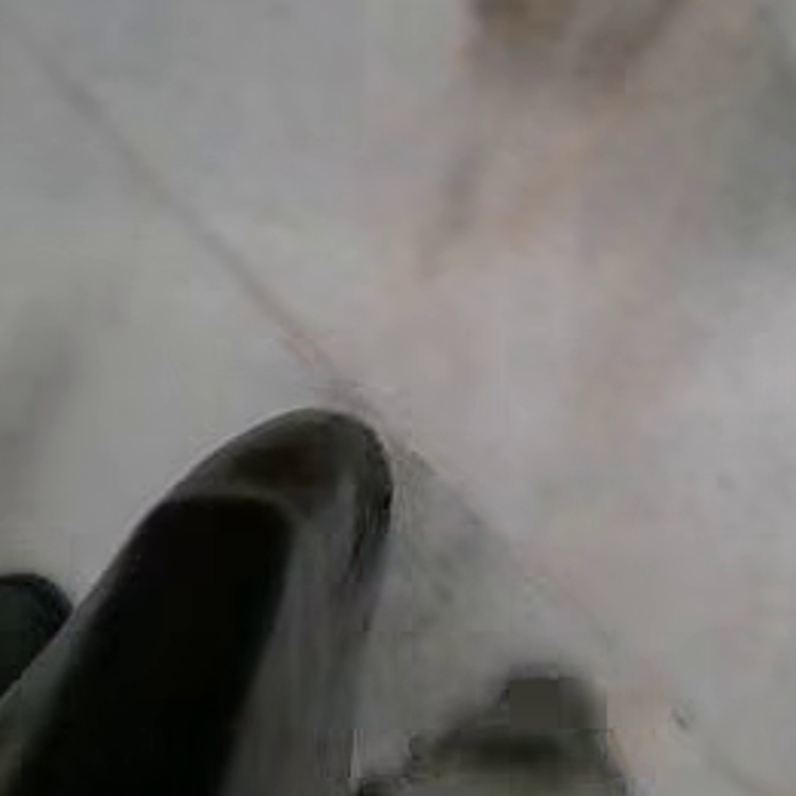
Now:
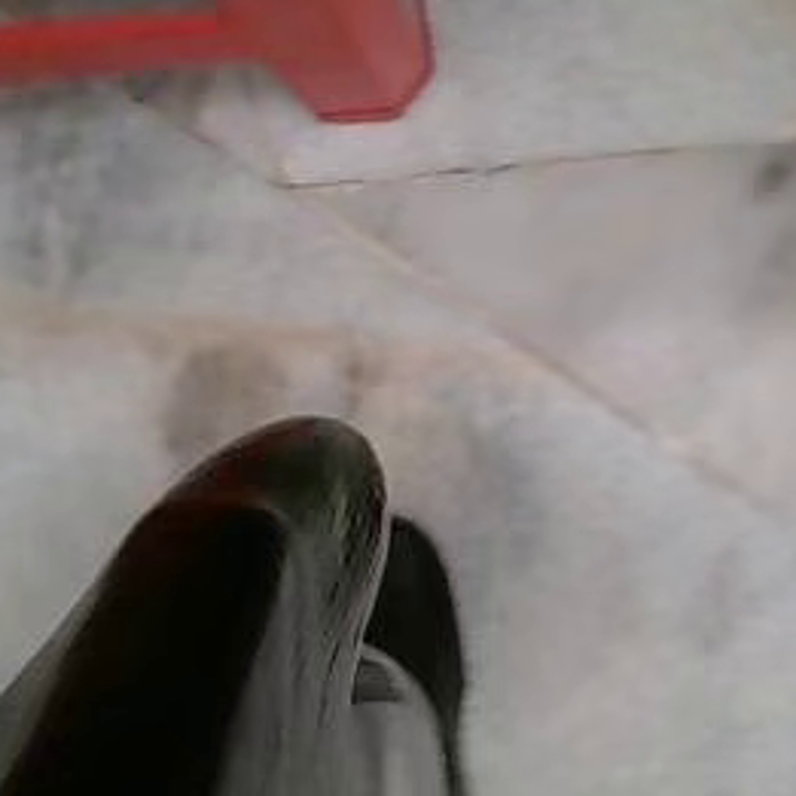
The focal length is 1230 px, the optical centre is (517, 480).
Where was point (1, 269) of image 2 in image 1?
out of view
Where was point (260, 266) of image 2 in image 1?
out of view
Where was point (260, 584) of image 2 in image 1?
on the gripper
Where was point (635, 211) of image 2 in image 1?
out of view
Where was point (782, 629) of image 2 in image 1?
out of view
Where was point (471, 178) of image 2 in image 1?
out of view
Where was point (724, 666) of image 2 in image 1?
out of view
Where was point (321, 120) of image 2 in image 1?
out of view
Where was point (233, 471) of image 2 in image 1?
on the gripper
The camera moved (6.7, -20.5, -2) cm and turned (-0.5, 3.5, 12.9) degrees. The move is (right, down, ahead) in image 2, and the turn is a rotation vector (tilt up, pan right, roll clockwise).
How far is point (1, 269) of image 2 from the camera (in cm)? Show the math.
Match in image 1: out of view, so can't triangulate
Estimated depth ~ 61.3 cm
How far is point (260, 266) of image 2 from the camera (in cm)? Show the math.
Match in image 1: out of view, so can't triangulate
Estimated depth ~ 61.4 cm
